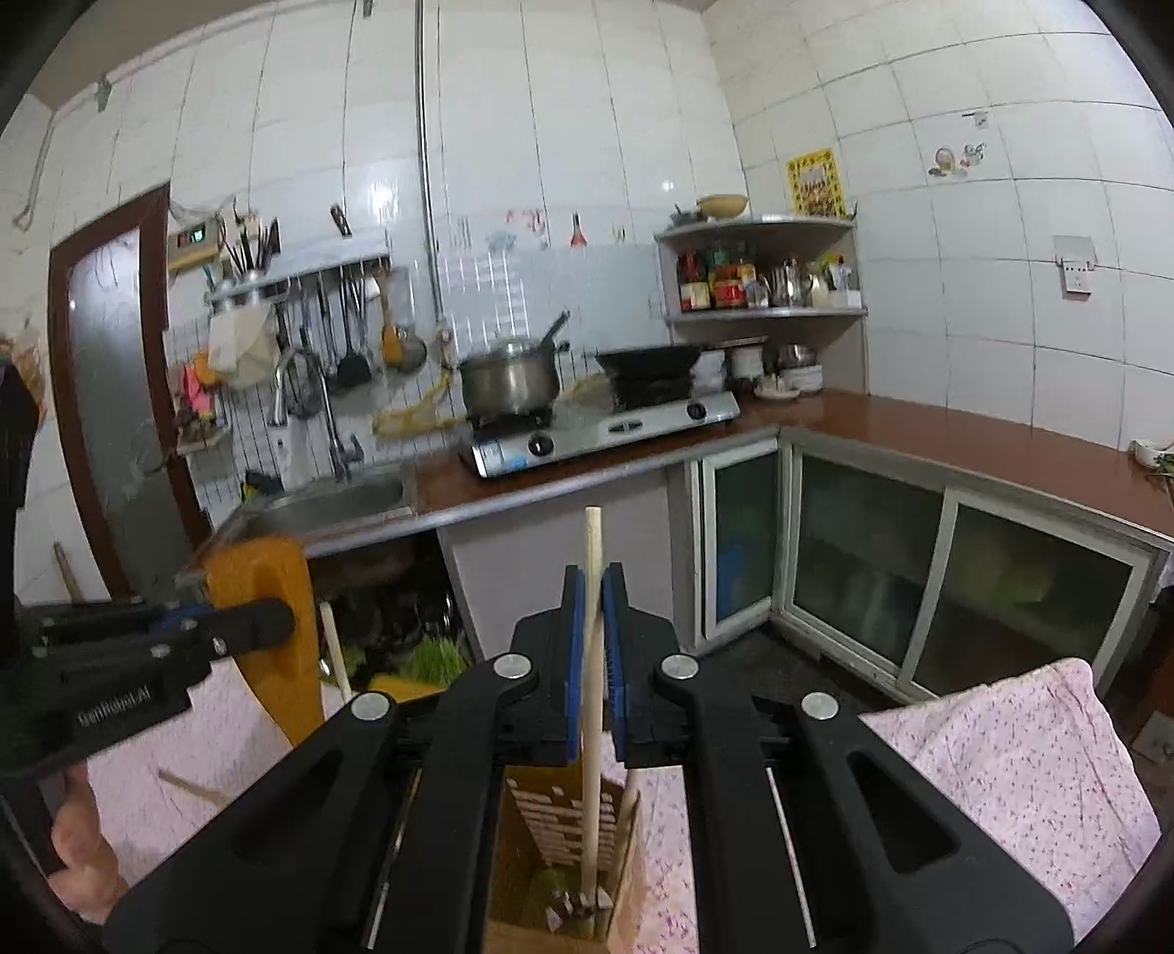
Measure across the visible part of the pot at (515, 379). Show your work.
True size ≈ 18.3 cm
Edge pixels: (506, 339), (538, 410)
Size in pixels = √((538 − 506)² + (410 − 339)²) = 78 px
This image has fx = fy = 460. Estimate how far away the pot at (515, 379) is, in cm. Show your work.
Depth = focal length × true size ÷ size in pixels = 460 × 18.3 ÷ 78 = 107.9 cm
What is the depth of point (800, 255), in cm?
141.3
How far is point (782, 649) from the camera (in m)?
1.30
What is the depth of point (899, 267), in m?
1.11
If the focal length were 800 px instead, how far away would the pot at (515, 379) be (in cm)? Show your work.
Depth = focal length × true size ÷ size in pixels = 800 × 18.3 ÷ 78 = 187.7 cm
